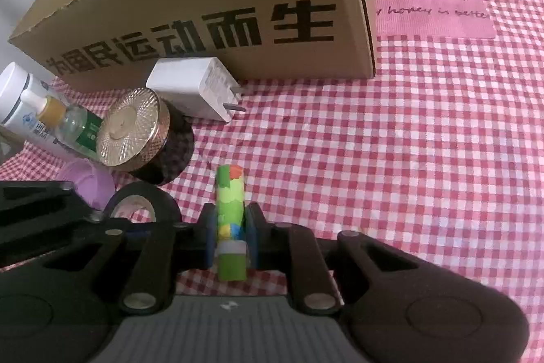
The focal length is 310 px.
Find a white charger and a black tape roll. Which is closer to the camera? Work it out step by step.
White charger: pixel (197, 86), depth: about 17.1 cm
Black tape roll: pixel (140, 195), depth: about 19.3 cm
Depths: 17.1 < 19.3
Closer to the camera: white charger
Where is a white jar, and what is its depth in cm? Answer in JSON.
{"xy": [4, 106], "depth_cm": 18.7}
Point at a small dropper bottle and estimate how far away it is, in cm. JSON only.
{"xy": [74, 125], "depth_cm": 19.7}
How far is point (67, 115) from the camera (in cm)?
19.4
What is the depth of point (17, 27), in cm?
23.8
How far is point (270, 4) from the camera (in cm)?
13.2
